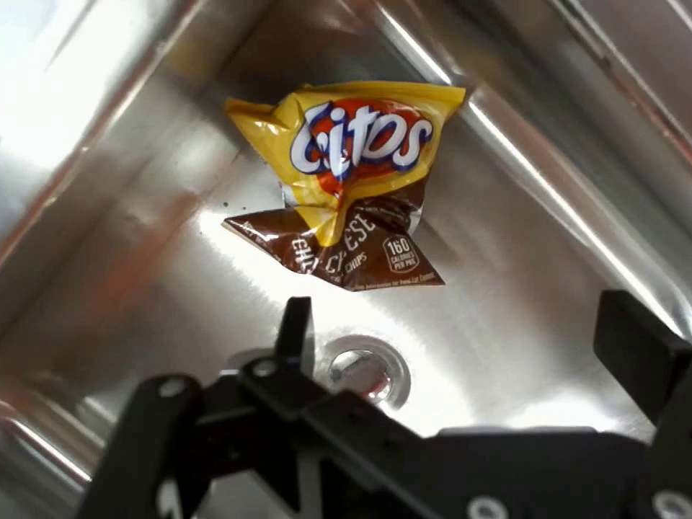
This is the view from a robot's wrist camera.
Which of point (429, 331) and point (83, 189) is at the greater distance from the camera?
point (429, 331)
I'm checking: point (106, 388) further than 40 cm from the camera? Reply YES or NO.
NO
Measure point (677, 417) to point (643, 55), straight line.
13.2 cm
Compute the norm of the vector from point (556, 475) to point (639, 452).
1.6 cm
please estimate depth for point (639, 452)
8.9 cm
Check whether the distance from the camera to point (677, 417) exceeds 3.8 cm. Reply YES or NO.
YES
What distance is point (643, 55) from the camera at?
17.2 cm
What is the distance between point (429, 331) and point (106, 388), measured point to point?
20.8 cm
